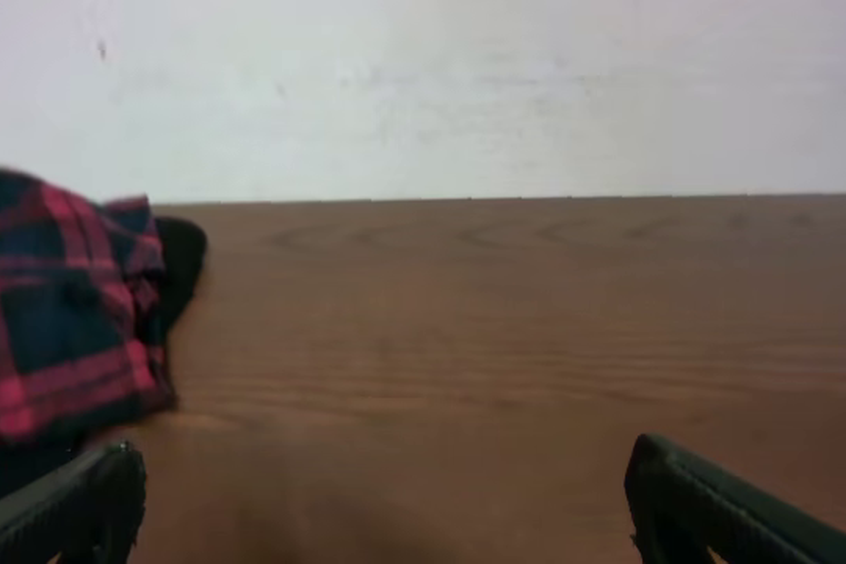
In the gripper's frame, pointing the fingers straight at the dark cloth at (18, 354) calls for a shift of 7.0 in left and 2.8 in down.
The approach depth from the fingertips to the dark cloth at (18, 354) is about 5.5 in.
